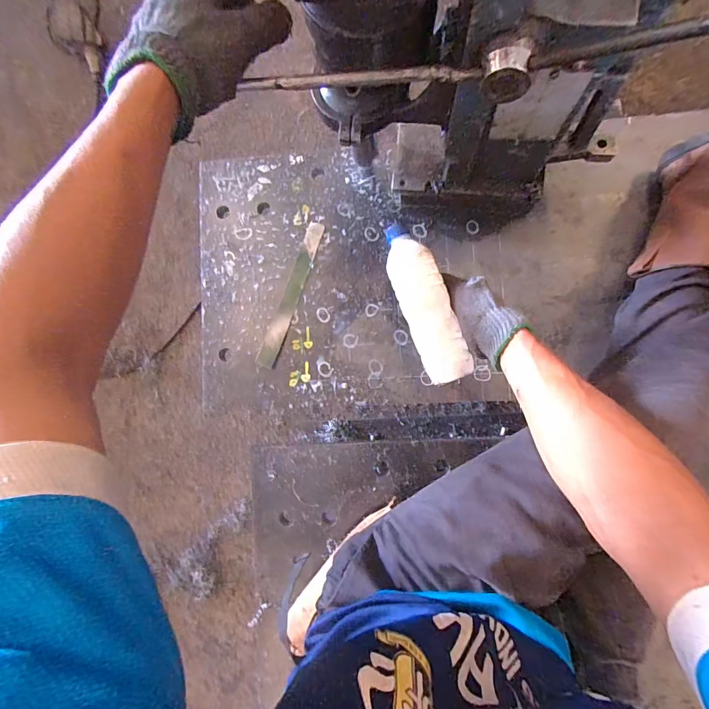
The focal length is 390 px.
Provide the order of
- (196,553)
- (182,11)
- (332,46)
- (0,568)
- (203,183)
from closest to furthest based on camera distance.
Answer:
1. (0,568)
2. (182,11)
3. (332,46)
4. (203,183)
5. (196,553)

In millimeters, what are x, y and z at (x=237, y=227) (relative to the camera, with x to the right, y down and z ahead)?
(-220, -241, 745)

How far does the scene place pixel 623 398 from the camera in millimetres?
414

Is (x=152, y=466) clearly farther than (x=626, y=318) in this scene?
Yes

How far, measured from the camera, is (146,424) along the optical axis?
1.520m

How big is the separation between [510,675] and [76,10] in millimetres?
2496

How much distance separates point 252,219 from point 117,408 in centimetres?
111.1

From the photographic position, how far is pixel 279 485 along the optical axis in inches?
27.12

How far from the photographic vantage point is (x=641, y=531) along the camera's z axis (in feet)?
0.900

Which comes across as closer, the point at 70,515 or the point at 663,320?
the point at 70,515

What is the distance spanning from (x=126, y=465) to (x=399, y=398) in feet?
4.225

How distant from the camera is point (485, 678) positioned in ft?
0.935

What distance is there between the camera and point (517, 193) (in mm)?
631

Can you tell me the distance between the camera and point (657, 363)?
0.416 metres

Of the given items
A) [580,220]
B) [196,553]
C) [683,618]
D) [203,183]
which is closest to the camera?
[683,618]

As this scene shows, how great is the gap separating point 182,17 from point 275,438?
52.14 inches

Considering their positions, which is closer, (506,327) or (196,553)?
(506,327)

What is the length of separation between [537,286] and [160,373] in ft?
4.525

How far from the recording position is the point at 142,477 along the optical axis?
151.3 centimetres

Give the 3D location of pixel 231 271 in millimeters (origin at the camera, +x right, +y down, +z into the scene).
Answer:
(-230, -157, 740)

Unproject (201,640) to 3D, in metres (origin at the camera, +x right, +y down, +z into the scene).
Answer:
(-0.536, 1.005, 1.385)

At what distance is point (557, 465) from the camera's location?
353 millimetres

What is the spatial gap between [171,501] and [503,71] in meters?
1.619
